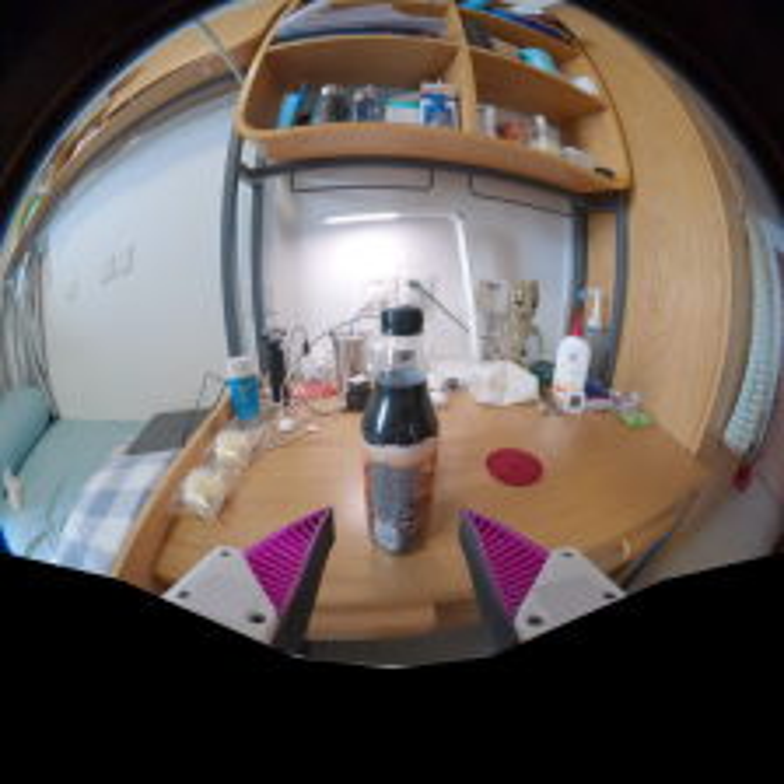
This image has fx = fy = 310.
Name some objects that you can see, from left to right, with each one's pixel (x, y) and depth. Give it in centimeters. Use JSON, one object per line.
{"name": "gray laptop", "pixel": [162, 432], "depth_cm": 63.8}
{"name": "wrapped cream-colored bun", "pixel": [204, 495], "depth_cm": 30.4}
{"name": "wrapped cream-colored bun", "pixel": [232, 449], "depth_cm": 39.2}
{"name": "blue bottle", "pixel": [243, 390], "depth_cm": 48.0}
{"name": "wooden shelf", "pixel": [334, 141], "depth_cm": 40.1}
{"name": "metal cup", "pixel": [348, 348], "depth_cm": 61.0}
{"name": "dark soda bottle", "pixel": [400, 421], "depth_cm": 22.7}
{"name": "white tissue pack", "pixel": [498, 383], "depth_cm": 59.8}
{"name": "red round coaster", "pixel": [509, 467], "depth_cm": 41.8}
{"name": "beige figurine", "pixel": [523, 295], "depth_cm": 61.1}
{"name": "white bottle with red cap", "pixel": [572, 362], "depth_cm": 58.6}

